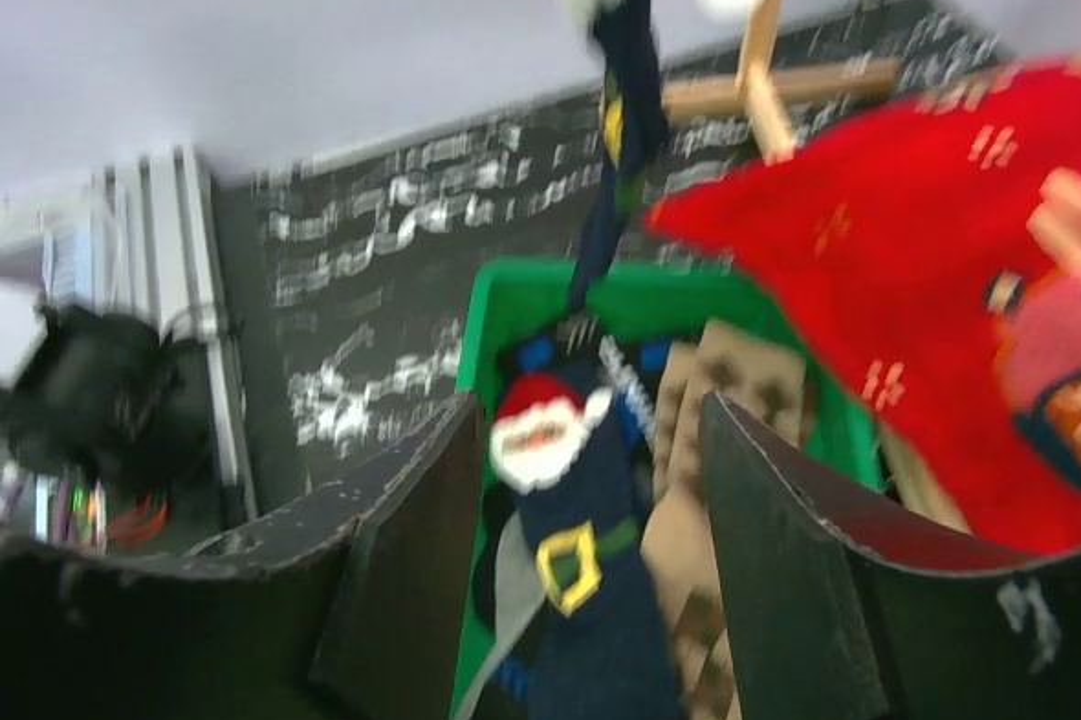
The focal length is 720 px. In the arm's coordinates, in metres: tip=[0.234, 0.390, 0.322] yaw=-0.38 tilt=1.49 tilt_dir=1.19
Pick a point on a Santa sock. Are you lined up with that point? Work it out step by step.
Santa sock: at (605, 680)
Going straight down, the gripper lands at: (607, 635)
Error right in the picture: about -0.002 m
Error up in the picture: about -0.019 m
Picture right, in the arm's axes = (cos(yaw), sin(yaw)) = (cos(-0.38), sin(-0.38)) = (0.929, -0.371)
Picture up, in the arm's axes = (-sin(yaw), cos(yaw)) = (0.371, 0.929)
Move = error right * picture right + error up * picture up = -0.002 * (0.929, -0.371) + (-0.019) * (0.371, 0.929) = (-0.009, -0.017) m
Target = tip + move = (0.234, 0.390) + (-0.009, -0.017) = (0.225, 0.373) m
Length of the move = sqrt((-0.009)^2 + (-0.017)^2) = 0.019 m
Lined up (within 0.02 m)? 0.019 < 0.02, so yes
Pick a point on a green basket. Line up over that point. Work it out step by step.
Green basket: at (642, 301)
Going straight down, the gripper lands at: (607, 635)
Error right in the picture: about 0.026 m
Error up in the picture: about 0.216 m
Picture right, in the arm's axes = (cos(yaw), sin(yaw)) = (cos(-0.38), sin(-0.38)) = (0.929, -0.371)
Picture up, in the arm's axes = (-sin(yaw), cos(yaw)) = (0.371, 0.929)
Move = error right * picture right + error up * picture up = 0.026 * (0.929, -0.371) + 0.216 * (0.371, 0.929) = (0.104, 0.191) m
Target = tip + move = (0.234, 0.390) + (0.104, 0.191) = (0.338, 0.581) m
Length of the move = sqrt(0.104^2 + 0.191^2) = 0.217 m
Lined up before moving (within 0.02 m)? 0.217 >= 0.02, so no
